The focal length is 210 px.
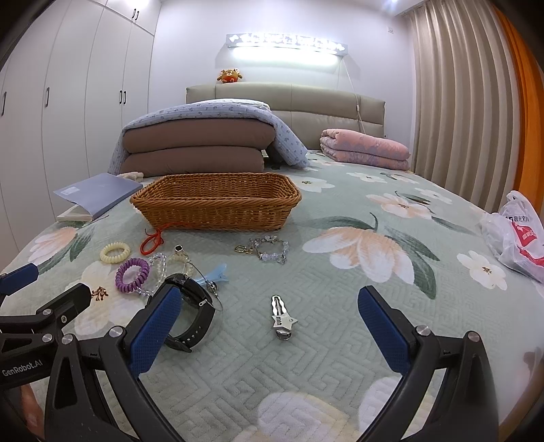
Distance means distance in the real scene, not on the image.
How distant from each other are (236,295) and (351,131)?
137.1cm

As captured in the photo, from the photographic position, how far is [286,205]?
31.5 cm

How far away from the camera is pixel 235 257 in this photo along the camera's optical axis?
28.0 cm

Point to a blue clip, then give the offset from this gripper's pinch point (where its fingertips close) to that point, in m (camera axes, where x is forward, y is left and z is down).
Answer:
[214,272], offset (0.099, 0.066, 0.016)

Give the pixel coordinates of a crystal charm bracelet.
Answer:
(269, 250)

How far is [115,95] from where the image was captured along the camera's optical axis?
1115mm

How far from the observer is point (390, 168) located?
1272 mm

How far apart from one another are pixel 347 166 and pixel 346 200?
2.242ft

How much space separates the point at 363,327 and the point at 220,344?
0.14 meters

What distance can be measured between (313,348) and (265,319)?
0.06 meters

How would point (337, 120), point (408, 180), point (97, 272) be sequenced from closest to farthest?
point (97, 272)
point (408, 180)
point (337, 120)

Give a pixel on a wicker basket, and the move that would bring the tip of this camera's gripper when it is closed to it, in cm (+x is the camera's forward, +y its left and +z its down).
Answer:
(217, 201), offset (16.3, 7.8, -7.3)

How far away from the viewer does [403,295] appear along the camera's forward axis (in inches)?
8.24

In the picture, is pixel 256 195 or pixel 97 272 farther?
pixel 256 195

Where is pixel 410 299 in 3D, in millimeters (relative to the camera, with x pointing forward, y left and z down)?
(202, -169, 89)

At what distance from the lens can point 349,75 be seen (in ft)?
5.29

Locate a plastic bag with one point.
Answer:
(516,235)

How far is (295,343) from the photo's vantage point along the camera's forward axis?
0.16 metres

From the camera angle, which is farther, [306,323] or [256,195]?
[256,195]

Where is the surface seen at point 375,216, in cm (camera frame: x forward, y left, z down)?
(43.5, -23.7, -2.3)

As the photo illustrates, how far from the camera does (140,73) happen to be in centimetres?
134.5

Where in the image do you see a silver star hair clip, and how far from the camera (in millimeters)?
(282, 316), 181 millimeters

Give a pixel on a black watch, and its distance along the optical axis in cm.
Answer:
[190, 309], 18.9 cm
